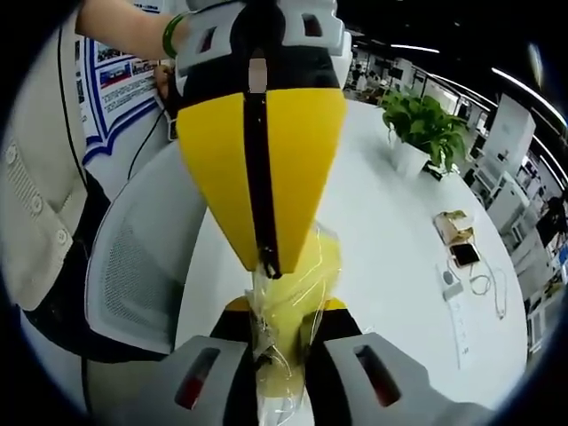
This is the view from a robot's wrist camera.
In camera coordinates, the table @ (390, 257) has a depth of 36.4 cm.
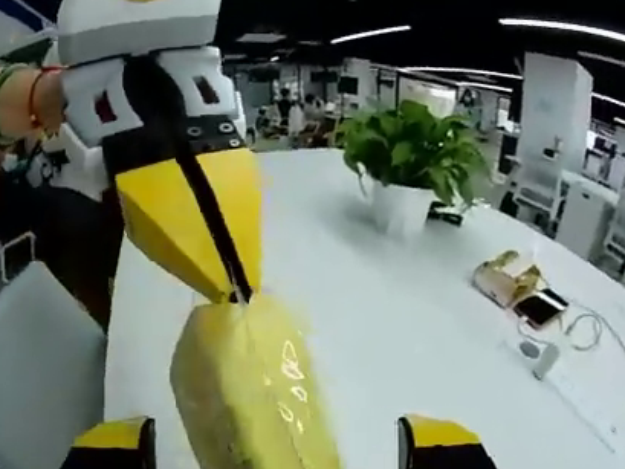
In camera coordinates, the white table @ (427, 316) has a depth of 49.1 cm.
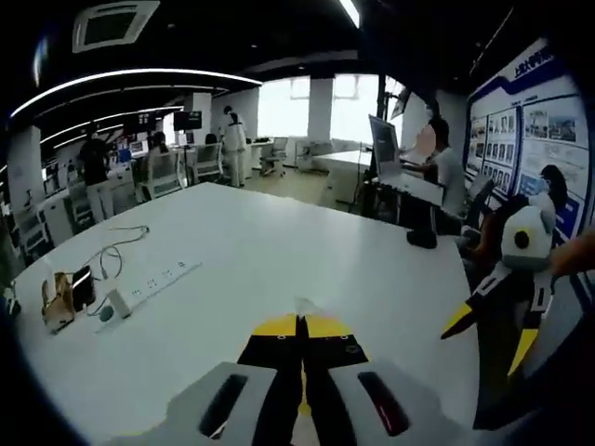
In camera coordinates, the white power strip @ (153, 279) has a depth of 31.3 cm.
